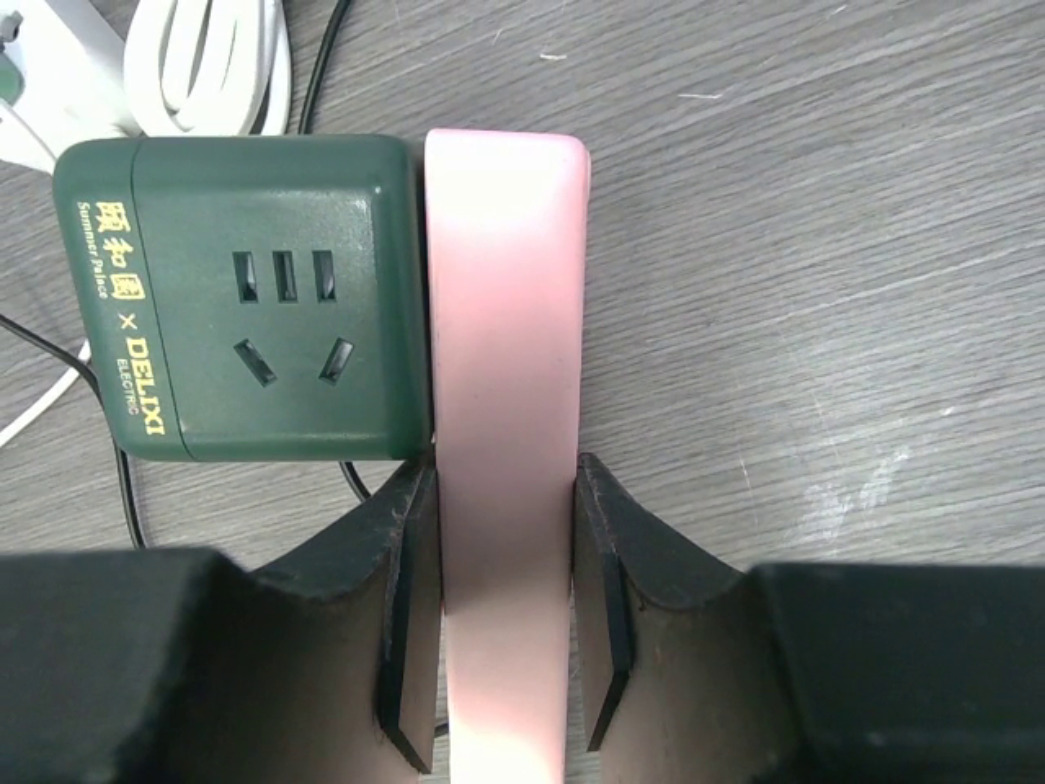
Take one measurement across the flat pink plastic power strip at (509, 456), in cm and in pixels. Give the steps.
Physical size ~ 2.7 cm
Edges: (436, 456), (577, 456)
Size in the image = 577 - 436 = 141 px
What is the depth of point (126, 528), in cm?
24.7
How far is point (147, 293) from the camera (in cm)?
10.0
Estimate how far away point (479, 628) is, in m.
0.133
